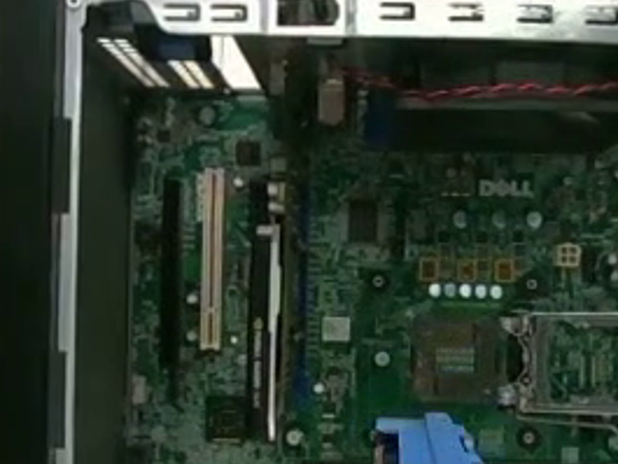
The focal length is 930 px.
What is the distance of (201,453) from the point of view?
449mm

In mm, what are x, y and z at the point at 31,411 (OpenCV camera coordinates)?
(-88, 57, 298)

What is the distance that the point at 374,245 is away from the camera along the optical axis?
45.1cm

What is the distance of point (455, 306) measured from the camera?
445mm

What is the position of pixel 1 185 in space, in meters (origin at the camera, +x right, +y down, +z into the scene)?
(-0.097, -0.014, 0.302)

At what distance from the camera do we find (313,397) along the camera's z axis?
0.45 metres

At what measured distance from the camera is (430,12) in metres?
0.30

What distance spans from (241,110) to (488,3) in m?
0.19

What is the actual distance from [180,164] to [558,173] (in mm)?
184

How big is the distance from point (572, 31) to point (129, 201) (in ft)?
0.79

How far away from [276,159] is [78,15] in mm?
161

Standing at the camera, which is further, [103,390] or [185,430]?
[185,430]

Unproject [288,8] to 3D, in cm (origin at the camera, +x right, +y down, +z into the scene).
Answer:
(-0.6, -7.1, 30.2)

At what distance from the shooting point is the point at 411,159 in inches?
17.84

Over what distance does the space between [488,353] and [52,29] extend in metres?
0.25

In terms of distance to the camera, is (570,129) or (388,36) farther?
(570,129)

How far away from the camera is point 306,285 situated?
1.464 ft

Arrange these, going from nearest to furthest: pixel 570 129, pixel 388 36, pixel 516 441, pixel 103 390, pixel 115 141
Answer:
pixel 388 36 → pixel 570 129 → pixel 103 390 → pixel 115 141 → pixel 516 441

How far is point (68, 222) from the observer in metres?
0.31

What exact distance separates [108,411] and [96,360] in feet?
0.14

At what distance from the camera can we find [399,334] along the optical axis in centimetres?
44.7

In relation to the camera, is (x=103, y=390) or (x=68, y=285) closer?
(x=68, y=285)

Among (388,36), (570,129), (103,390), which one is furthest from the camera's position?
(103,390)
